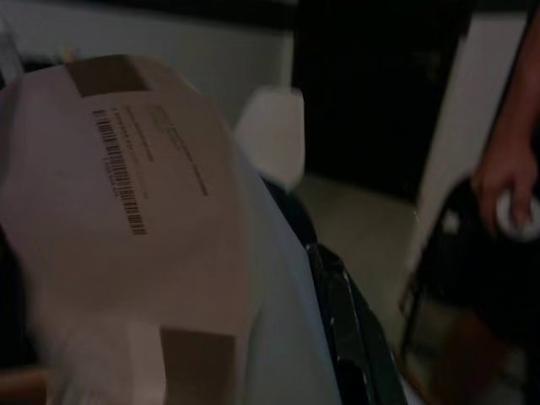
From the lens, point (75, 226) is about 6.8 cm away.
Relative to the camera, point (13, 132) sits at a depth of 8.1 cm.
Straight-line distance, point (13, 132) to point (75, 226): 3.4 cm.
Between point (488, 183) and point (57, 217), the more distant from the lens is point (488, 183).
